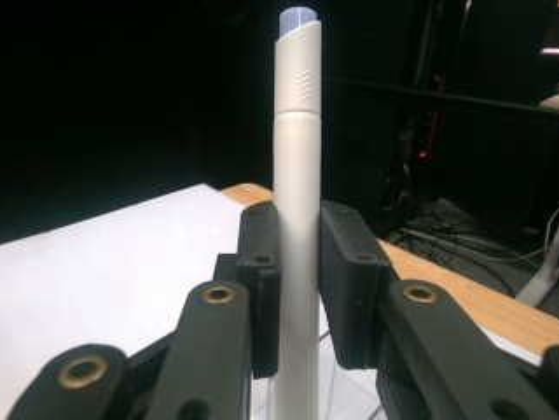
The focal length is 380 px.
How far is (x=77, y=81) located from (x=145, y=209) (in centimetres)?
48.7

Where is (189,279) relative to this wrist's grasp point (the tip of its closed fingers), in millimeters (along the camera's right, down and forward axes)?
(-101, 69, 298)

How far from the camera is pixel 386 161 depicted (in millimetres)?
1660

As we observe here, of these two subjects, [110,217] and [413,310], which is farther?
[110,217]

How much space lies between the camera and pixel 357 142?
5.595ft

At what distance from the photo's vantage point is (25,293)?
370mm

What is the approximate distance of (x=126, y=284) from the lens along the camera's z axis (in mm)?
395

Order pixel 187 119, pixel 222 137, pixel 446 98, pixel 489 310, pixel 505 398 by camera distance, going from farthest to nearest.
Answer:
pixel 222 137 > pixel 187 119 > pixel 446 98 > pixel 489 310 > pixel 505 398

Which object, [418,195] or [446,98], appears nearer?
[446,98]

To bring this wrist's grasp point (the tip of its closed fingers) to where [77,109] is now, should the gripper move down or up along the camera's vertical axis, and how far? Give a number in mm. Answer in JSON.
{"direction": "up", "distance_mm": 242}

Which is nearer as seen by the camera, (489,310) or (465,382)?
(465,382)

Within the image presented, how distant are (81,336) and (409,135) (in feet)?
5.891

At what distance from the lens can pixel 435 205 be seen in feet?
6.980

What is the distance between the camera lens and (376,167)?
168.8 cm

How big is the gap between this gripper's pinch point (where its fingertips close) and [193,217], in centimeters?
44.2

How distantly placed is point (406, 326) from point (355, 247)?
0.020 metres

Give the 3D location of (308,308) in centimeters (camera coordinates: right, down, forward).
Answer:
(0.8, 2.7, 10.6)

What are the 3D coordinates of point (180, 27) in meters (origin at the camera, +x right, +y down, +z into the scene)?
(-0.277, -0.512, 1.045)

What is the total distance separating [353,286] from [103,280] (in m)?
0.388

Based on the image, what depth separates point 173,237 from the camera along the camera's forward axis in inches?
19.23

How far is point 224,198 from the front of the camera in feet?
1.975

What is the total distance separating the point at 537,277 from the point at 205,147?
1370 mm

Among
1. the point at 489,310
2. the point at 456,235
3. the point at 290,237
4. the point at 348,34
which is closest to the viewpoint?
the point at 290,237

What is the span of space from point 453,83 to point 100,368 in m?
1.987

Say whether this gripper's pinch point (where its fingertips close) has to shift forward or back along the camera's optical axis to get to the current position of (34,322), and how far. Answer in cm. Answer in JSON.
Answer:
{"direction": "forward", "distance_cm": 22.3}

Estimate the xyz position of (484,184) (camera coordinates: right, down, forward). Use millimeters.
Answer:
(904, -112, 1729)

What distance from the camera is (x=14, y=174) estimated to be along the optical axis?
2.522 feet
